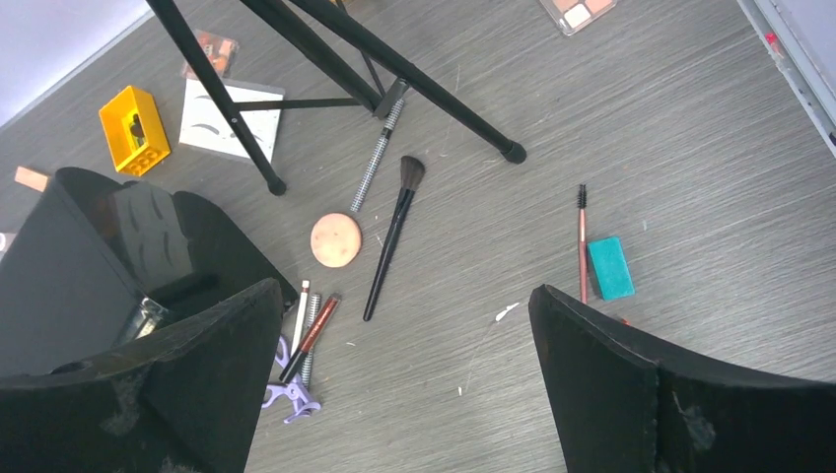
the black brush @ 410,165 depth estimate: 17.1 inches
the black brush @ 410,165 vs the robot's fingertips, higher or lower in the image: higher
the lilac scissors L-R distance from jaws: 4.5 inches left
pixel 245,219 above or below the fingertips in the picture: above
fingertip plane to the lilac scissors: 3.0 inches
